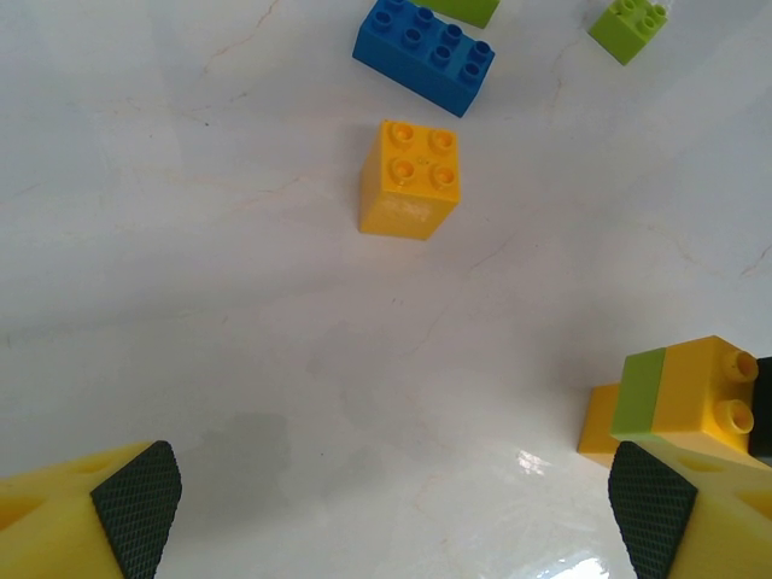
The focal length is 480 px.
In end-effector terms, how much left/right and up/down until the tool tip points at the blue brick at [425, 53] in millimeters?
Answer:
15 to the right, 76 up
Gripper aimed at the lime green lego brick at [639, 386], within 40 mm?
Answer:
nope
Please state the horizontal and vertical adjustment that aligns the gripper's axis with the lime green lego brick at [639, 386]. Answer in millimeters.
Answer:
89 to the right, 33 down
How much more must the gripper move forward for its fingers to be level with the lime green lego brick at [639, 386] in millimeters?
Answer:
68
